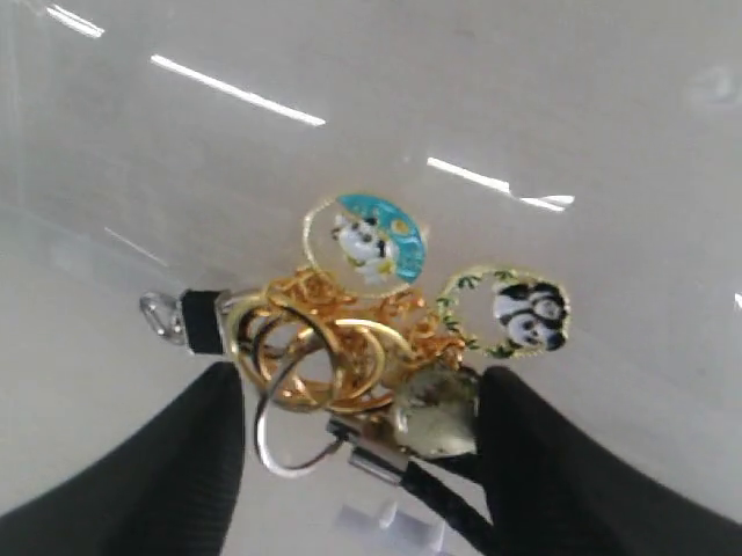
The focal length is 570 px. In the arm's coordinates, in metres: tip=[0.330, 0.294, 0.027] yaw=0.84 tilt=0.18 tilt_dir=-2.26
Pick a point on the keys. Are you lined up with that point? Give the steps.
Keys: at (349, 336)
Spot straight below the gripper: (366, 405)
Offset right in the image ≈ -0.006 m
Offset up in the image ≈ 0.012 m
Image right, in the arm's axes = (cos(yaw), sin(yaw)) = (cos(0.84), sin(0.84)) = (0.667, 0.745)
Image up, in the arm's axes = (-sin(yaw), cos(yaw)) = (-0.745, 0.667)
Move = offset right * image right + offset up * image up = -0.006 * (0.667, 0.745) + 0.012 * (-0.745, 0.667) = (-0.013, 0.004) m
New position = tip + move = (0.330, 0.294) + (-0.013, 0.004) = (0.317, 0.298) m
Length of the move = sqrt((-0.013)^2 + 0.004^2) = 0.014 m
Lined up (within 0.02 m)? 0.014 < 0.02, so yes
